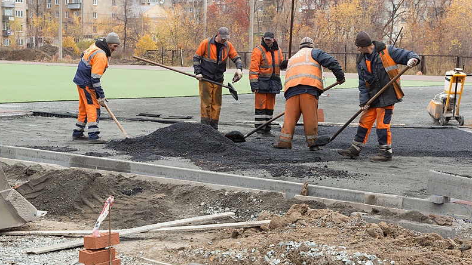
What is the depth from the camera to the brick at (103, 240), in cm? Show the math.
Edge pixels: (83, 244), (119, 236)
True size parallel to the image plane ≈ 25.3 cm
Size in pixels = √((119 − 83)² + (244 − 236)²) = 37 px
Focal length ≈ 640 px
Depth = focal length × true size ÷ size in pixels = 640 × 25.3 ÷ 37 = 437.6 cm
